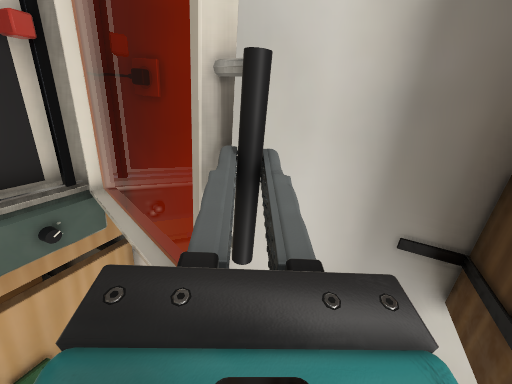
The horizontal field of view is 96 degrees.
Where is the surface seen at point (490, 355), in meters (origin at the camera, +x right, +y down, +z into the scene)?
(0.310, 0.216, 0.306)

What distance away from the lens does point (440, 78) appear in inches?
13.91

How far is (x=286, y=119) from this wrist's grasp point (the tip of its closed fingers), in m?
0.333

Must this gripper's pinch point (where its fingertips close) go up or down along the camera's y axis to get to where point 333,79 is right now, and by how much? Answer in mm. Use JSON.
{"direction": "up", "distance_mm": 176}

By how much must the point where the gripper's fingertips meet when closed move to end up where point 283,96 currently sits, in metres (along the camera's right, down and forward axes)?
(0.059, -0.164, 0.291)

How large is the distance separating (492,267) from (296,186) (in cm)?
33.2

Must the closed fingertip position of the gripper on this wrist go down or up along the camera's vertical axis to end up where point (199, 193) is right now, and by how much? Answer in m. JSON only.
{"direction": "down", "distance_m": 0.026}

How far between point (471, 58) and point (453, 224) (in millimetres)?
262

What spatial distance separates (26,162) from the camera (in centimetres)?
47.2

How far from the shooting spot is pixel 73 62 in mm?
415

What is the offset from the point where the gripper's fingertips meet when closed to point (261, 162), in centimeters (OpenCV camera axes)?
(0.9, 0.5, -1.7)

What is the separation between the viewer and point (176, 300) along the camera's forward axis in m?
0.054

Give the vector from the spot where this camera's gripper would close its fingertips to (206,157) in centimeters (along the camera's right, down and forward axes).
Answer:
(-3.1, -0.1, 0.2)

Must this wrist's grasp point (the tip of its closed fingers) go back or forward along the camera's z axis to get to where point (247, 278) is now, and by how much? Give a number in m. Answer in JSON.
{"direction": "back", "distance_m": 0.105}

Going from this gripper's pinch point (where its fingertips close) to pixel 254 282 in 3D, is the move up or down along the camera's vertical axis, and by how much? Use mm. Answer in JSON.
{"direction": "down", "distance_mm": 48}

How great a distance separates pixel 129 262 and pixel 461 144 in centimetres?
97.4

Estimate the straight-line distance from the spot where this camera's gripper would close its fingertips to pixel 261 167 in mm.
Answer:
19

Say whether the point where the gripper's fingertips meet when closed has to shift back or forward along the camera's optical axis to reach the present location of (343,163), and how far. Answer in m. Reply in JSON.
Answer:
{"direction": "forward", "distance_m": 0.283}

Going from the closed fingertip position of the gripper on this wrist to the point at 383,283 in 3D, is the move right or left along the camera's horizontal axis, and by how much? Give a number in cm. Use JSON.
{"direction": "right", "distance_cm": 4.0}

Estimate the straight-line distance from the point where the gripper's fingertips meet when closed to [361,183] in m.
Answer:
0.350
